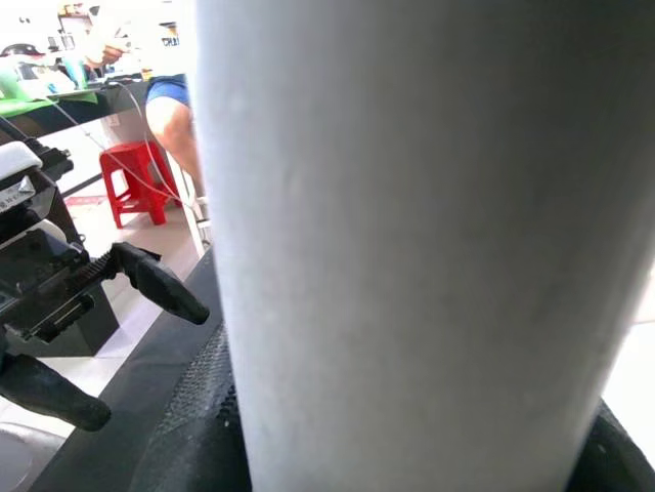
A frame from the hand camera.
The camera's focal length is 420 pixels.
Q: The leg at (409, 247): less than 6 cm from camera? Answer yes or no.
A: Yes.
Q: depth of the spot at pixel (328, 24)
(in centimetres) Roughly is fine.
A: Roughly 4 cm.
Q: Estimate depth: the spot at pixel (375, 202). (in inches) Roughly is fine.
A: Roughly 2 in.
